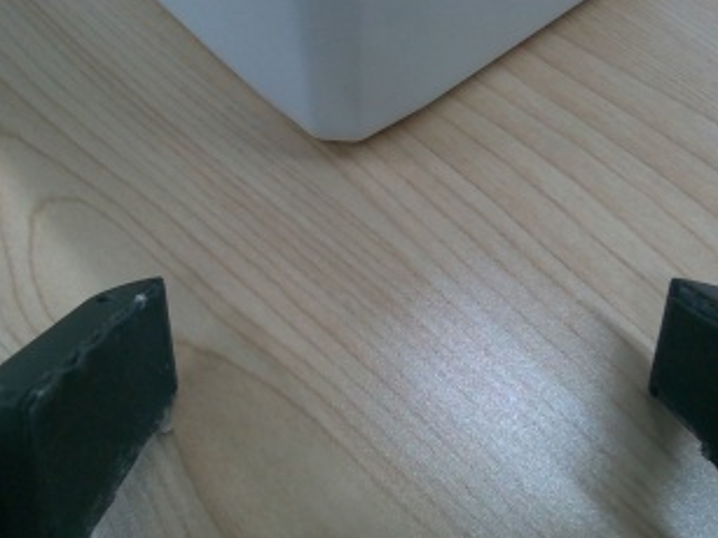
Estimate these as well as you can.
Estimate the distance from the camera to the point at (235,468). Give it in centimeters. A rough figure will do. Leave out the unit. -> 9
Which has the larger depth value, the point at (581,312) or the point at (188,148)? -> point at (188,148)
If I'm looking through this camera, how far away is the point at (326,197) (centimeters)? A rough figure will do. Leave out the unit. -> 12
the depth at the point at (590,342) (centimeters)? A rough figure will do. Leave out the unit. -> 10
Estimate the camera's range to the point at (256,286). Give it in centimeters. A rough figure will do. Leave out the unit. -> 11
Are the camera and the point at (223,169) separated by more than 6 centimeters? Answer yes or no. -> Yes.
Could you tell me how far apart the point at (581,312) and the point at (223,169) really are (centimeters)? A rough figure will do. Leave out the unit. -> 9
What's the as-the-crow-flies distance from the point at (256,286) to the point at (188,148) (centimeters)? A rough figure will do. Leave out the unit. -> 4
